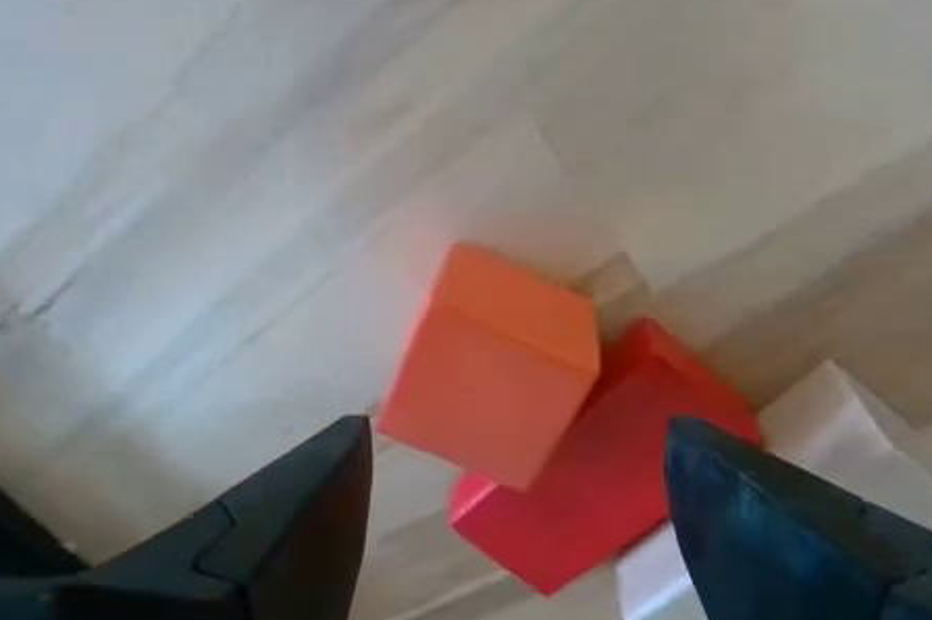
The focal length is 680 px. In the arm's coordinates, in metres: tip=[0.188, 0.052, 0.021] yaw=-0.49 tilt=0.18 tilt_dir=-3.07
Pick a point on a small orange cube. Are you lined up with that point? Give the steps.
Small orange cube: pixel (492, 365)
Going straight down, the gripper lands at: (530, 417)
Gap right in the picture ≈ -0.007 m
Gap up in the picture ≈ 0.010 m
Picture right, in the arm's axes = (cos(yaw), sin(yaw)) = (cos(-0.49), sin(-0.49)) = (0.882, -0.471)
Picture up, in the arm's axes = (-sin(yaw), cos(yaw)) = (0.471, 0.882)
Move = gap right × picture right + gap up × picture up = -0.007 × (0.882, -0.471) + 0.010 × (0.471, 0.882) = (-0.001, 0.012) m
Goal = tip + move = (0.188, 0.052) + (-0.001, 0.012) = (0.187, 0.064) m
Distance to move = √((-0.001)² + 0.012²) = 0.012 m
Lined up (within 0.02 m)? 0.012 < 0.02, so yes
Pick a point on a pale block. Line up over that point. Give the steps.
Pale block: pixel (856, 450)
Going straight down, the gripper lands at: (530, 417)
Gap right in the picture ≈ 0.056 m
Gap up in the picture ≈ -0.003 m
Picture right, in the arm's axes = (cos(yaw), sin(yaw)) = (cos(-0.49), sin(-0.49)) = (0.882, -0.471)
Picture up, in the arm's axes = (-sin(yaw), cos(yaw)) = (0.471, 0.882)
Move = gap right × picture right + gap up × picture up = 0.056 × (0.882, -0.471) + (-0.003) × (0.471, 0.882) = (0.048, -0.029) m
Goal = tip + move = (0.188, 0.052) + (0.048, -0.029) = (0.236, 0.023) m
Distance to move = √(0.048² + (-0.029)²) = 0.056 m
Lined up already (within 0.02 m)? 0.056 ≥ 0.02, so no
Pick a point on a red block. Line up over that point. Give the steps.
Red block: pixel (604, 481)
Going straight down, the gripper lands at: (530, 417)
Gap right in the picture ≈ 0.015 m
Gap up in the picture ≈ -0.022 m
Picture right, in the arm's axes = (cos(yaw), sin(yaw)) = (cos(-0.49), sin(-0.49)) = (0.882, -0.471)
Picture up, in the arm's axes = (-sin(yaw), cos(yaw)) = (0.471, 0.882)
Move = gap right × picture right + gap up × picture up = 0.015 × (0.882, -0.471) + (-0.022) × (0.471, 0.882) = (0.003, -0.026) m
Goal = tip + move = (0.188, 0.052) + (0.003, -0.026) = (0.191, 0.026) m
Distance to move = √(0.003² + (-0.026)²) = 0.026 m
Lined up already (within 0.02 m)? 0.026 ≥ 0.02, so no
